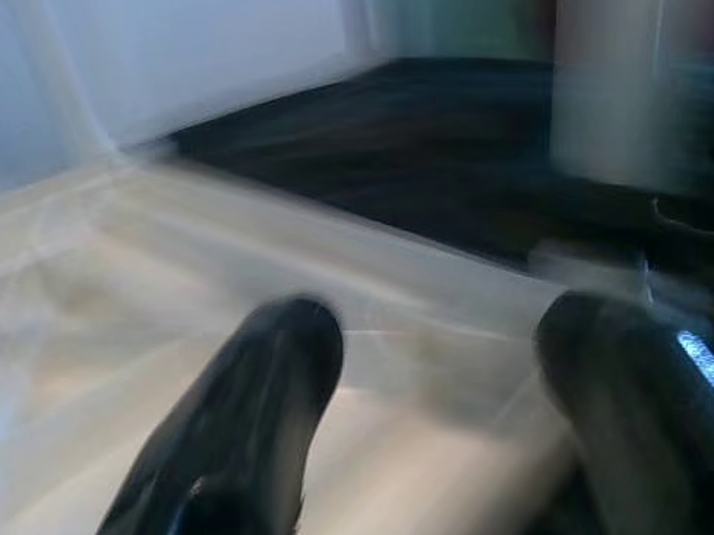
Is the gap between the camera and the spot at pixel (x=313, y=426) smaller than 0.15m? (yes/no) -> Yes
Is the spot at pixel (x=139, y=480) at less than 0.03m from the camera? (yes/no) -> No
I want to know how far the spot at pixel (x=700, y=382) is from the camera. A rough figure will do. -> Approximately 0.06m
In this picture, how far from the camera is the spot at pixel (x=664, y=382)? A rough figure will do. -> Approximately 0.07m
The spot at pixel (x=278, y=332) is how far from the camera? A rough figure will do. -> Approximately 0.08m
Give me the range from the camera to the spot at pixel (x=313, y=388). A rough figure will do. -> Approximately 0.09m
